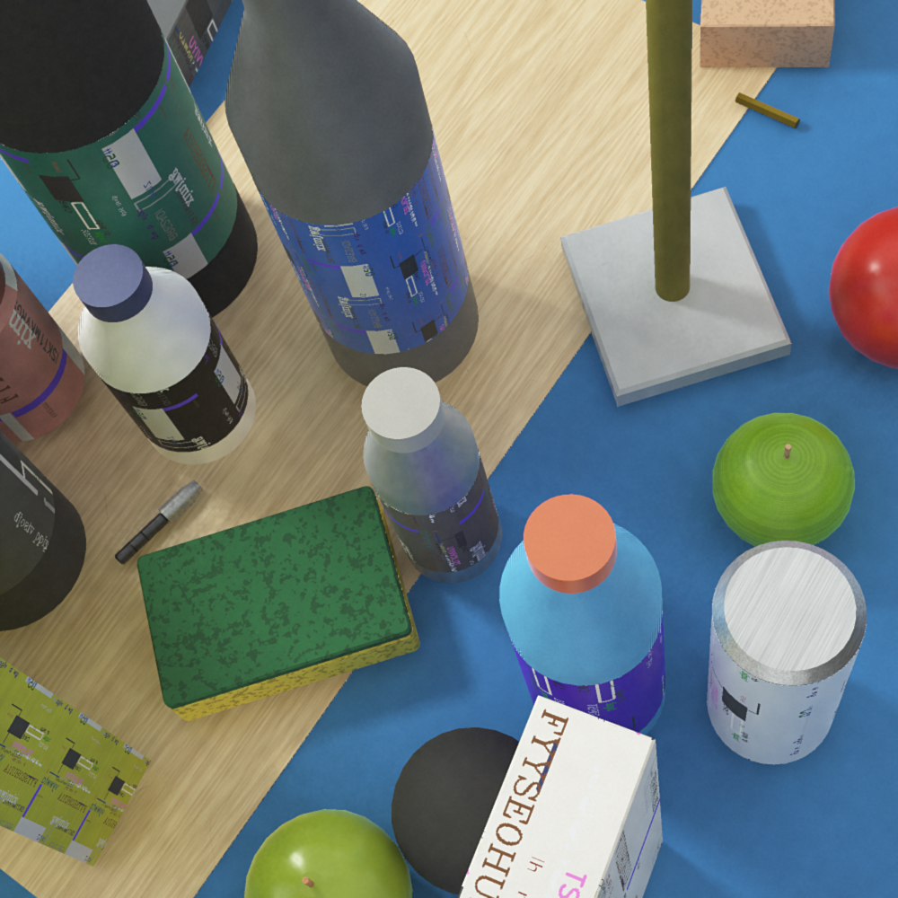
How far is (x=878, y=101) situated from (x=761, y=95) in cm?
5.8

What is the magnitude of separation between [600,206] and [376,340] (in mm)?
151

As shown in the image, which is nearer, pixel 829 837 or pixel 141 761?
pixel 829 837

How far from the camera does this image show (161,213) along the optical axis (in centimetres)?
67.9

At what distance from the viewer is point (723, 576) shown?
1.756 feet

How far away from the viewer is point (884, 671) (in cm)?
64.4

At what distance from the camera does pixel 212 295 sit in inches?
29.48

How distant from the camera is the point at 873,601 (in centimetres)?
65.7

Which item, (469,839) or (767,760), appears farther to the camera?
(767,760)

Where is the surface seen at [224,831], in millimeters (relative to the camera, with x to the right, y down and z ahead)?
(-97, 166, 655)

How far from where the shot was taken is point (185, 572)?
0.675 metres

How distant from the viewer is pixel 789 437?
2.081 feet

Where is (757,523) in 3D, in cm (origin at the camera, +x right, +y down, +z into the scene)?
(13.0, 3.2, 63.6)

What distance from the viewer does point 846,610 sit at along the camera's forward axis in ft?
1.708

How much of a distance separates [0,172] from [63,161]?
0.697ft

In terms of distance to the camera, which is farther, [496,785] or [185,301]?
[185,301]

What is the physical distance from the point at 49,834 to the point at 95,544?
158 mm
